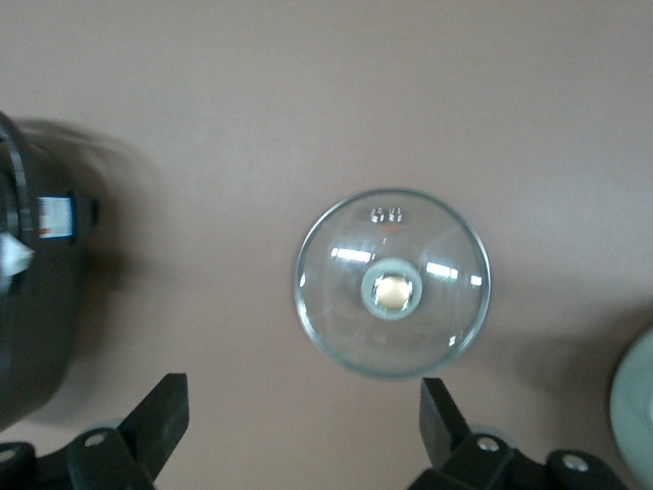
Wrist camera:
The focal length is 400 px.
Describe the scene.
A round, clear glass lid with a knob in the middle lies on a plain beige surface, with bright reflections on it. A dark rounded object with a white label is cut off at the left edge, and part of a pale green round object shows at the right. Two black gripper fingers reach in from the bottom.
How far off is the point at [332, 471] from the point at [434, 51]? Give it in cm. Digits only.
55.1
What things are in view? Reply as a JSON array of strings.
["clear glass lid", "dark rounded object with a white label", "pale green round object", "black gripper fingers", "beige surface"]
How far does the point at [434, 51] lie from the point of view of this shot? Give it in cm. Digits only.
47.0
Depth to the lid seen at [338, 316], please. Give it in cm. Digits only.
50.9
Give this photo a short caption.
Glass lid near a robot gripper
how far the lid seen at [338, 316] from the point at [466, 252]
Give it in cm. Digits only.
18.0
